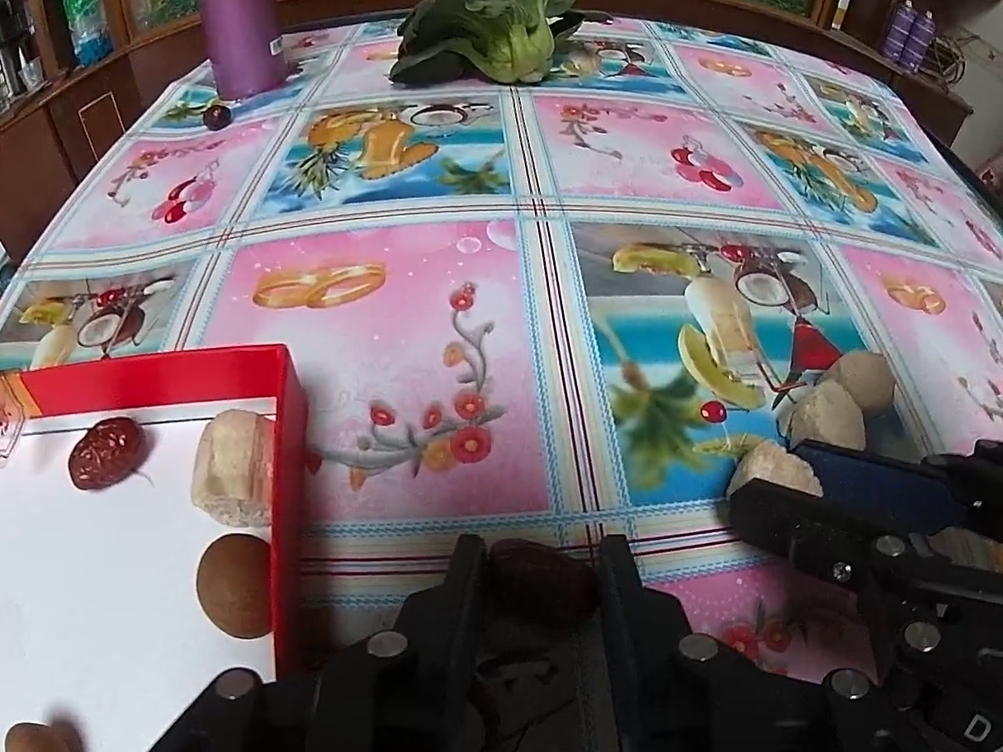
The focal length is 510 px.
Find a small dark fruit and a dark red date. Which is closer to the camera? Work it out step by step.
Small dark fruit: at (216, 118), depth ≈ 24.5 cm
Dark red date: at (545, 587), depth ≈ 11.3 cm
Depths: 11.3 < 24.5
Answer: dark red date
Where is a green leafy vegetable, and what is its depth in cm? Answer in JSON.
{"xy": [495, 38], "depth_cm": 25.4}
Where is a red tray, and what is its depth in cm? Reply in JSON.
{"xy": [289, 459], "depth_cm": 11.8}
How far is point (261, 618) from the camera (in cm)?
9.7
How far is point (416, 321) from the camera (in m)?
0.17
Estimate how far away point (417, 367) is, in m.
0.16
